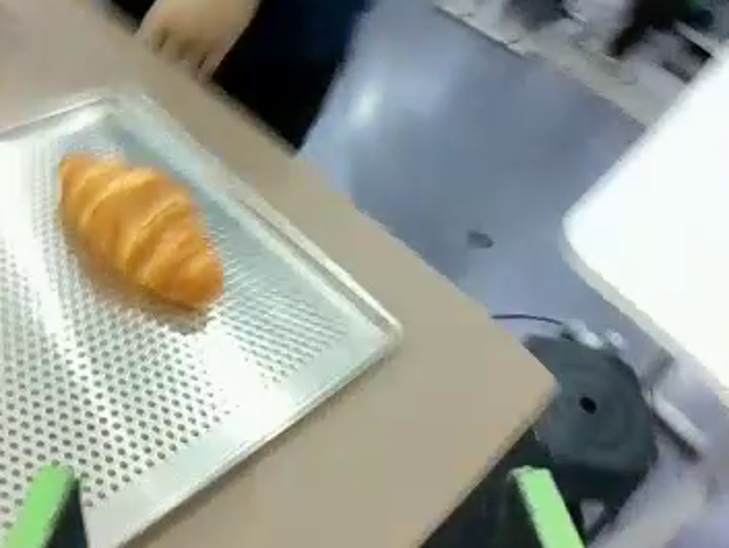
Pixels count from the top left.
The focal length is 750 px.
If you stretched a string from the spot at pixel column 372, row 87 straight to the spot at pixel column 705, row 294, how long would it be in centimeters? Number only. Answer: 201.3
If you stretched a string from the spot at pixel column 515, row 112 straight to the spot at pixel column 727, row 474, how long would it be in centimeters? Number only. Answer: 224.9
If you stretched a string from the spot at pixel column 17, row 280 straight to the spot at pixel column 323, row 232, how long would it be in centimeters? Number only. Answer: 22.6
